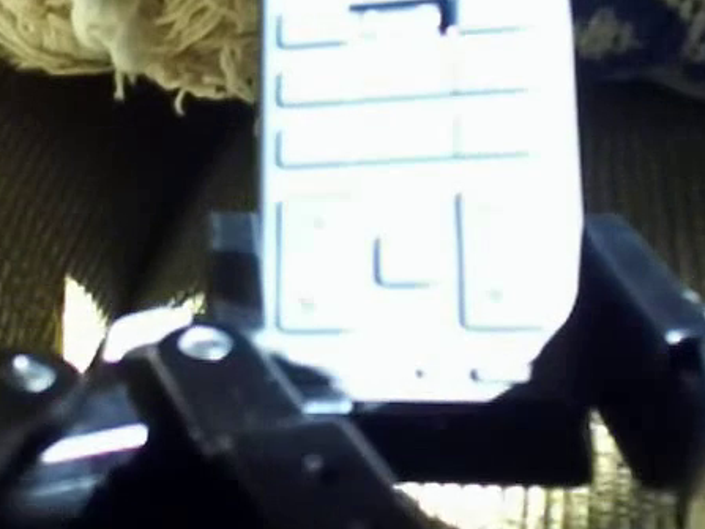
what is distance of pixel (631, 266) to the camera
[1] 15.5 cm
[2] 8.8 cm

[1] 15.5 cm

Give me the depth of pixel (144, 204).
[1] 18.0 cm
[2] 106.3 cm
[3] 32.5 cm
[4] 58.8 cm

[3] 32.5 cm

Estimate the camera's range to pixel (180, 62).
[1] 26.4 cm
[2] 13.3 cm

[1] 26.4 cm

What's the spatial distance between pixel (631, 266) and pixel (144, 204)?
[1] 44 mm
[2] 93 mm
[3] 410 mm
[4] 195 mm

[4] 195 mm

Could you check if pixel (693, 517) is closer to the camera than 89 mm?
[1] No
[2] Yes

[1] No

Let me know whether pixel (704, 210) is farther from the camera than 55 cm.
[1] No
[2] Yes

[1] No

